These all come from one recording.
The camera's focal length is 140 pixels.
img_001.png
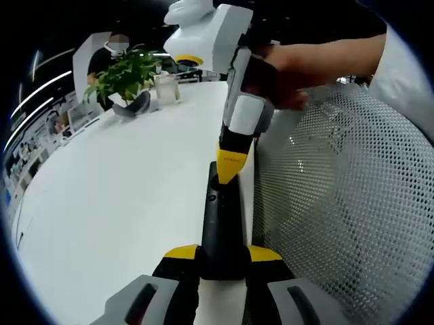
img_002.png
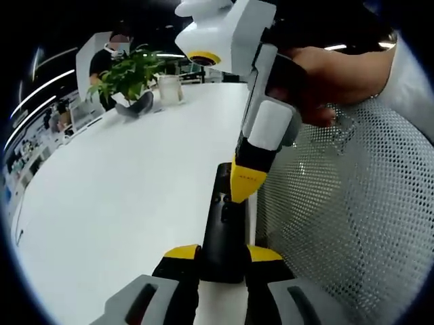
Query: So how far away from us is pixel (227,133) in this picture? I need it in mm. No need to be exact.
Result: 304 millimetres
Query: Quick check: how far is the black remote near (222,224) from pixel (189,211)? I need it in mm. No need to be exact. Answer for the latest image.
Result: 55 millimetres
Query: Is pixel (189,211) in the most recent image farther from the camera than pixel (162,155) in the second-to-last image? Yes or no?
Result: no
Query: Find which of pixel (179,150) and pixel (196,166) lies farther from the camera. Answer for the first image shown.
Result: pixel (179,150)
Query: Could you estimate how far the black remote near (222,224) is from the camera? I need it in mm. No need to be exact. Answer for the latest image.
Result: 119 millimetres
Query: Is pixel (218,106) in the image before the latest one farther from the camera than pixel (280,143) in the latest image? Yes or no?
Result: yes
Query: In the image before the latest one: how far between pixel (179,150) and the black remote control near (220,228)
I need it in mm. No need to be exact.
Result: 182 millimetres
